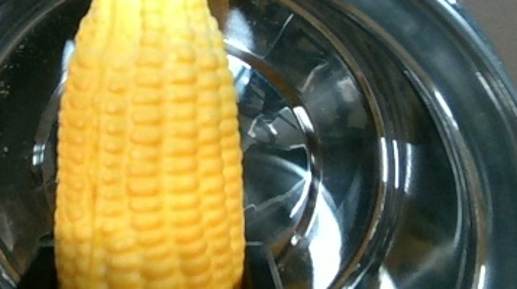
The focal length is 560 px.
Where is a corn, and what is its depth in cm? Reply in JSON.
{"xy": [149, 220], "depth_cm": 12.9}
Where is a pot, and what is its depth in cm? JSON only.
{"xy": [462, 213], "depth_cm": 17.4}
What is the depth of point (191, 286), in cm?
13.3
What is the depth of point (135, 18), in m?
0.128
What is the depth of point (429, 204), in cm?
18.6
